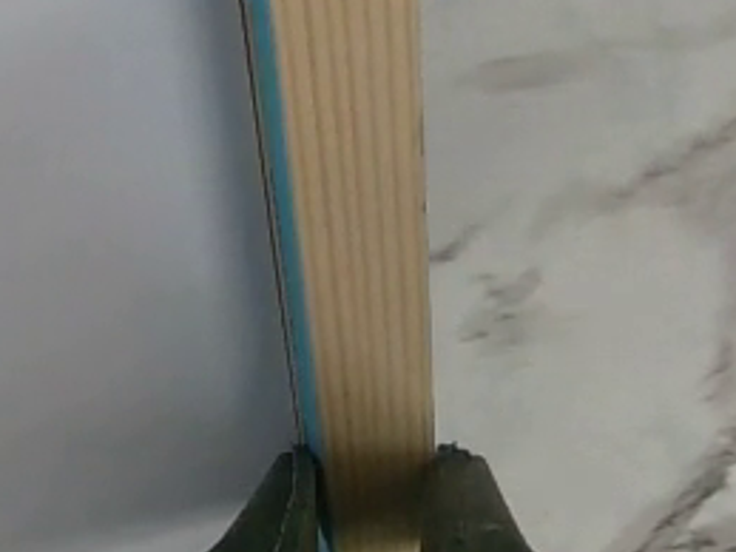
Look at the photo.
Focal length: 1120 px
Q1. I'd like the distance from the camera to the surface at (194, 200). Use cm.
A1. 15.3 cm.

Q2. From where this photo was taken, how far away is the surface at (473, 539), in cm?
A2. 10.6 cm.

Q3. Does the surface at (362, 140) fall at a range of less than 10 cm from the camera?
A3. No.

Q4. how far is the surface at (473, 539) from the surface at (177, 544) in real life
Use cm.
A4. 8.9 cm.

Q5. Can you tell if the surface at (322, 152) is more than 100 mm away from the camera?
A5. Yes.

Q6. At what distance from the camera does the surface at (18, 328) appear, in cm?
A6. 15.2 cm.

